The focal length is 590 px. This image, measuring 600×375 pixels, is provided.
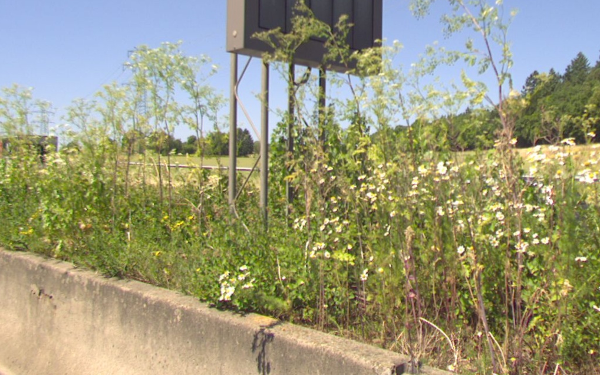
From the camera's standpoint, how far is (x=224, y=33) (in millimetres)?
3486

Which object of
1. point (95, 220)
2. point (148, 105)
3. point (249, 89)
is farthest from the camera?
point (148, 105)

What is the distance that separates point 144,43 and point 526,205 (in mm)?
3511

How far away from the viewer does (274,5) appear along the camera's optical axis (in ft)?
11.5

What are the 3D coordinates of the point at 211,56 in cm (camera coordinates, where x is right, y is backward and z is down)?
(-70, -482, -103)

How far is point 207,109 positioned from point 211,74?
0.29m

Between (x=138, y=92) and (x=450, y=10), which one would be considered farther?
(x=138, y=92)

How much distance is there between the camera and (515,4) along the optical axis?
2.51 m

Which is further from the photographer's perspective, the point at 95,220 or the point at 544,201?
the point at 95,220

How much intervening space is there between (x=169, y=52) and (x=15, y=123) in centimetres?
301

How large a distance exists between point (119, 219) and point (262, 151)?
141 cm

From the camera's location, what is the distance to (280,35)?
3.12 meters

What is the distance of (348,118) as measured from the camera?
11.2ft

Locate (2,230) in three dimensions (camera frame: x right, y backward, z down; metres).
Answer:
(-2.39, -5.10, 0.33)

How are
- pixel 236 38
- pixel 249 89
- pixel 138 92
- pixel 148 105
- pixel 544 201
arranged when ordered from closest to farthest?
pixel 544 201, pixel 249 89, pixel 236 38, pixel 138 92, pixel 148 105

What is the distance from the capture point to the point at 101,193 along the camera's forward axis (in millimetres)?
4439

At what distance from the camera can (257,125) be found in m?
3.75

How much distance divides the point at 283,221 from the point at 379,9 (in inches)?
67.5

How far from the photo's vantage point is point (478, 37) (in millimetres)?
2988

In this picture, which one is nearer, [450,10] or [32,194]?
[450,10]

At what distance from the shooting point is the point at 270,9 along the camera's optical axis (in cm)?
347

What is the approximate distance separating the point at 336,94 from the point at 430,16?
26.4 inches

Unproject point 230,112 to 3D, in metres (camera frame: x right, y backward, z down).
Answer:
(-0.55, -4.79, -0.58)
